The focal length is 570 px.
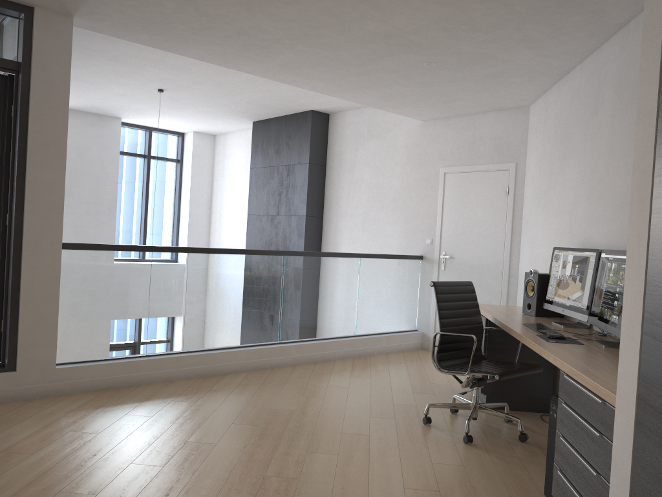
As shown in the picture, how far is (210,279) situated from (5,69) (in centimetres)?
218

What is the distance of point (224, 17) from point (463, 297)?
2.56m

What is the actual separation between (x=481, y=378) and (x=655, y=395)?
7.22 feet

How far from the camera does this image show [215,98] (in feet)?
25.1

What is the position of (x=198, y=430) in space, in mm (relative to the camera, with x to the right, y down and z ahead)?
(-834, 1138, 3598)

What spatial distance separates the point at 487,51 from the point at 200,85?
394 cm

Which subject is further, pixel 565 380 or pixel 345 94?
pixel 345 94

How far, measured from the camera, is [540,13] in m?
3.51

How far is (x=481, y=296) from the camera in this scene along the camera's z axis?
6164mm

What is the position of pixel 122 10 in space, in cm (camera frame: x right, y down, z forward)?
(-141, -161, 387)

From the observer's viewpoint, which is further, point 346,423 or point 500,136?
point 500,136

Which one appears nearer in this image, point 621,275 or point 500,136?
point 621,275

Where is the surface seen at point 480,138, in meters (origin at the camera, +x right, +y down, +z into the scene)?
(1.63, -1.19, 6.24)

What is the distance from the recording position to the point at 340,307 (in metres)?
6.01

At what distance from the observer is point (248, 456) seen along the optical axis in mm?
3223

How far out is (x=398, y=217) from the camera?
7117 millimetres

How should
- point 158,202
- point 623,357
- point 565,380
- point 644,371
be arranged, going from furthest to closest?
point 158,202, point 565,380, point 623,357, point 644,371

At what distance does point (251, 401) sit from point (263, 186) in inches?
198

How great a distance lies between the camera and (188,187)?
10407 millimetres

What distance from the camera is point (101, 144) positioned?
9.30 meters

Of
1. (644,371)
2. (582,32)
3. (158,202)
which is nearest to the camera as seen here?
(644,371)

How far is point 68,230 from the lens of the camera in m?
9.04

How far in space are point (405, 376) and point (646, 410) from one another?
3.59 m
